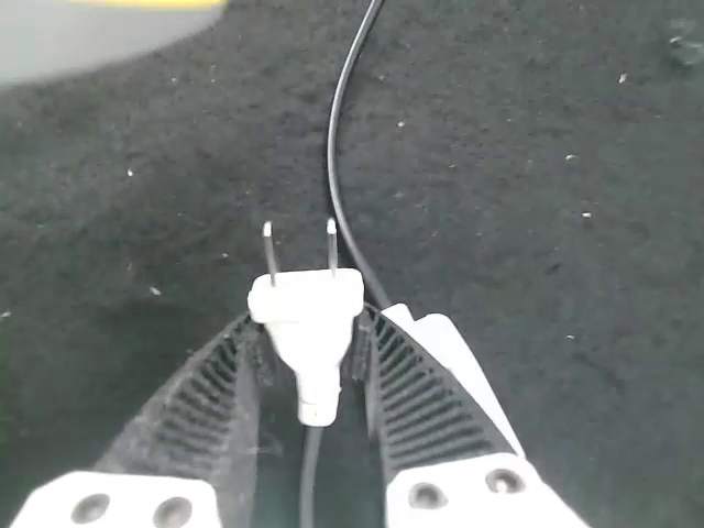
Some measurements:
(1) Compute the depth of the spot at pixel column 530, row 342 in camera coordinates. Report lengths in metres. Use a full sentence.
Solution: From the viewpoint of this photo, the spot at pixel column 530, row 342 is 0.170 metres away.
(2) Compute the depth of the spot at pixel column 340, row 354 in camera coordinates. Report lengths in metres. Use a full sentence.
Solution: From the viewpoint of this photo, the spot at pixel column 340, row 354 is 0.118 metres away.
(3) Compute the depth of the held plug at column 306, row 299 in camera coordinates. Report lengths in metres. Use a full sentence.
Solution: From the viewpoint of this photo, the held plug at column 306, row 299 is 0.115 metres away.
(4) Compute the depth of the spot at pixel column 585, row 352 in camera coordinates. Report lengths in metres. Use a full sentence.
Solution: From the viewpoint of this photo, the spot at pixel column 585, row 352 is 0.173 metres away.
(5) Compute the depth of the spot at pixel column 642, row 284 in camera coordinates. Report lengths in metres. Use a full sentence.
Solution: From the viewpoint of this photo, the spot at pixel column 642, row 284 is 0.182 metres away.
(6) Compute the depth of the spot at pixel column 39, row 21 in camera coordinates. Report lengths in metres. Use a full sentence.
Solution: From the viewpoint of this photo, the spot at pixel column 39, row 21 is 0.162 metres away.
